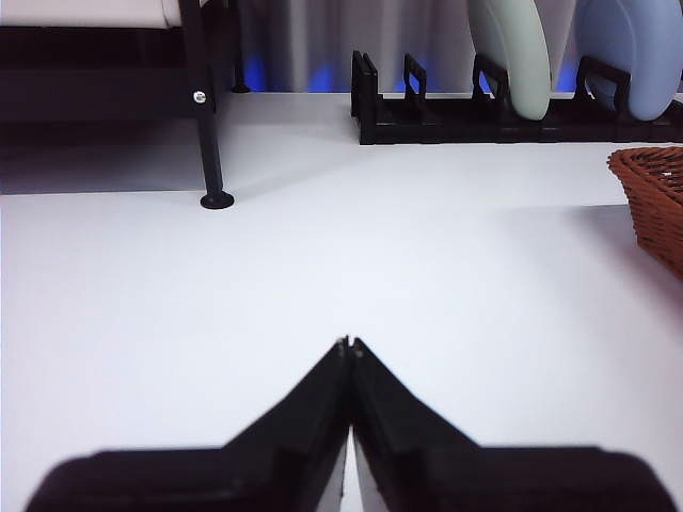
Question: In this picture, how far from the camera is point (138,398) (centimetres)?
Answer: 24.5

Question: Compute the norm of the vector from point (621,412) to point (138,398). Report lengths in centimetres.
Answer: 24.5

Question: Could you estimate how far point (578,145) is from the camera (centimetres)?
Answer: 57.4

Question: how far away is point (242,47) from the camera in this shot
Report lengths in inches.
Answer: 28.0

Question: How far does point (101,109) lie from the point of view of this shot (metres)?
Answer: 0.352

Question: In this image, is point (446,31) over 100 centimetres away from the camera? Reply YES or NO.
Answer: NO

